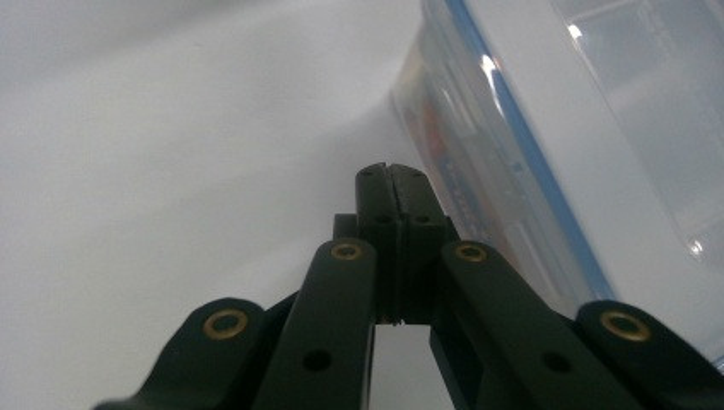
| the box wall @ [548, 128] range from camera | 161 mm |
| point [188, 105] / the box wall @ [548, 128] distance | 148 mm |
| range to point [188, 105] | 137 mm |
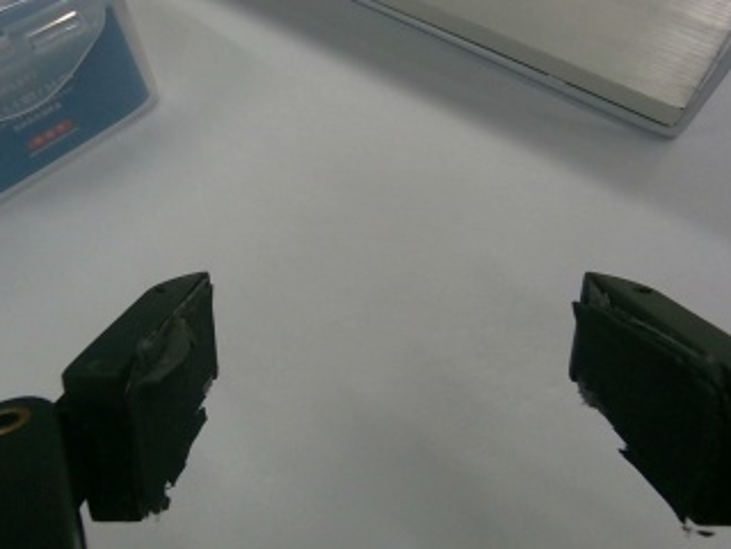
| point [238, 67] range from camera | 256 mm |
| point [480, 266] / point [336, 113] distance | 104 mm |
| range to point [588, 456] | 161 mm |
